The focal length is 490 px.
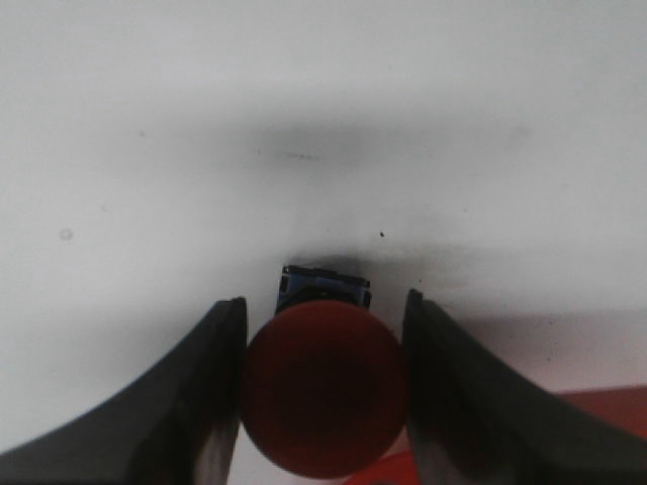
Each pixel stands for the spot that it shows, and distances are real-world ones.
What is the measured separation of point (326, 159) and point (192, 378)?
4.53 inches

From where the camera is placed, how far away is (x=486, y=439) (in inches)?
2.85

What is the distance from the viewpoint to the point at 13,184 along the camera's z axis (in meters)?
0.17

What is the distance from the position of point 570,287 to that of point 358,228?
86mm

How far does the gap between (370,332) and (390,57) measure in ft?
0.38

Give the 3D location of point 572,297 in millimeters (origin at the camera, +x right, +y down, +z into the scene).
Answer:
(96, 30, 193)

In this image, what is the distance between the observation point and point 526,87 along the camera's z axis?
19.1 centimetres

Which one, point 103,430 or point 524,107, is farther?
point 524,107

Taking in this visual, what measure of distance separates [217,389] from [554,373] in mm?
146

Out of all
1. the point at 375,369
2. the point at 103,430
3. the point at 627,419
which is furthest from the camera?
the point at 627,419

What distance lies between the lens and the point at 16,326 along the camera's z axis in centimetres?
17.6

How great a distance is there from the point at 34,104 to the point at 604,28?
21.2 centimetres

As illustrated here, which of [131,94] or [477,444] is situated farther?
[131,94]

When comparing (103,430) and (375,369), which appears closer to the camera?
(103,430)

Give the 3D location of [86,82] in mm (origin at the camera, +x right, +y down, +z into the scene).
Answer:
(-83, -48, 175)

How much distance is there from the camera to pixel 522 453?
0.06m

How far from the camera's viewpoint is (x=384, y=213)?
0.19 m

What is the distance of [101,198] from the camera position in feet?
0.58

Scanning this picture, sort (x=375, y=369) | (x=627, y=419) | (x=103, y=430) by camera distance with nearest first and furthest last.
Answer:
(x=103, y=430), (x=375, y=369), (x=627, y=419)

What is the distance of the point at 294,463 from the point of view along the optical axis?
0.337ft

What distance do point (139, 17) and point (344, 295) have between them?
121mm

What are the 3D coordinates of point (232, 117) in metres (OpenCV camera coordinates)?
(-0.034, -0.037, 0.180)

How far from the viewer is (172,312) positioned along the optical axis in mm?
180
